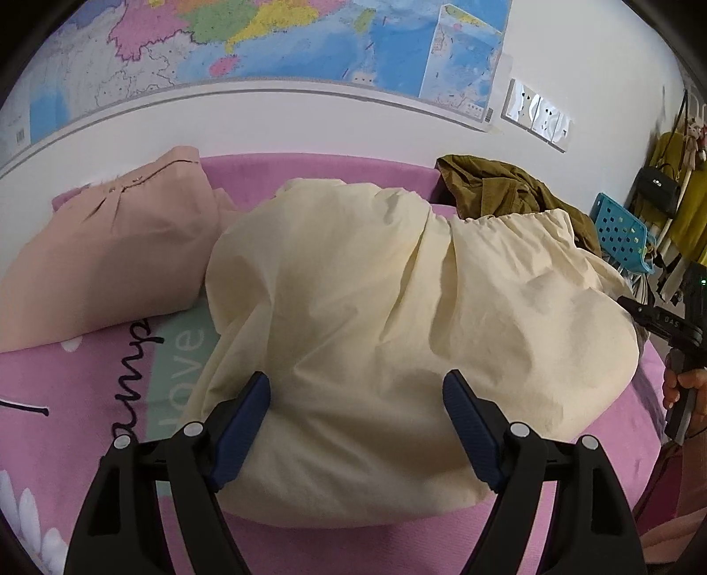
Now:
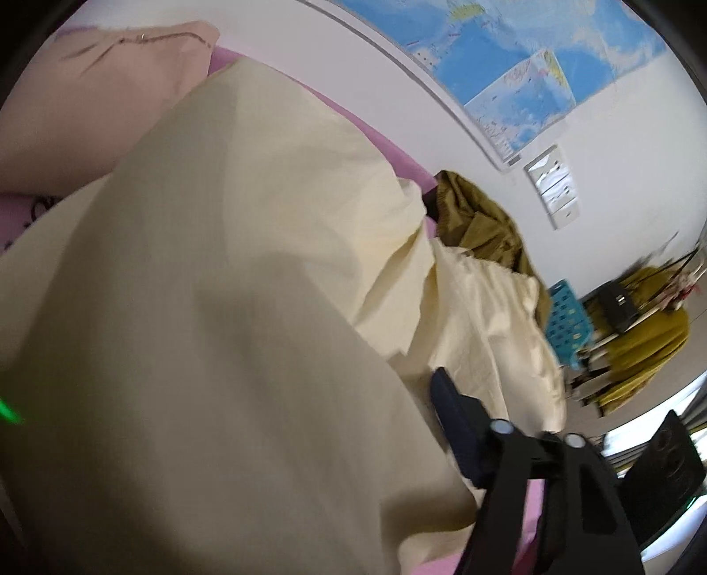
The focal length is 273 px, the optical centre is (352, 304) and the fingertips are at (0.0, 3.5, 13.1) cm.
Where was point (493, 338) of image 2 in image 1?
[542, 277]
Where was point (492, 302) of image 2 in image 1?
[526, 247]
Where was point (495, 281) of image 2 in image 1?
[521, 229]
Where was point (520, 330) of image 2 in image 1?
[564, 260]
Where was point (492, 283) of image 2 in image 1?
[520, 231]
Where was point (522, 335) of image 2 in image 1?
[568, 264]
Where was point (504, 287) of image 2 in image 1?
[532, 229]
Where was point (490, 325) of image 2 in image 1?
[533, 267]
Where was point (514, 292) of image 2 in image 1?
[544, 229]
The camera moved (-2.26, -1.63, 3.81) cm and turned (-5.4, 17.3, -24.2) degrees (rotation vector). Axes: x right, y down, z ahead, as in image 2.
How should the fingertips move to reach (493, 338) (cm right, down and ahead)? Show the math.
In image 1: (542, 277)
Lens distortion: too large to triangulate
Estimated depth ≈ 23.6 cm
Right of the camera ≈ 13.5 cm
Down from the camera ≈ 3.3 cm
From the fingertips = (right, down, depth) - fingertips = (13.5, 3.3, 23.6) - (0.0, 3.5, 13.1) = (13.5, -0.2, 10.5) cm
Between the fingers? no
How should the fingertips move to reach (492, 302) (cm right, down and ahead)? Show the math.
In image 1: (526, 247)
Lens distortion: too large to triangulate
Estimated depth ≈ 25.5 cm
Right of the camera ≈ 14.4 cm
Down from the camera ≈ -0.2 cm
From the fingertips = (right, down, depth) - fingertips = (14.4, -0.2, 25.5) - (0.0, 3.5, 13.1) = (14.4, -3.7, 12.4) cm
Between the fingers? no
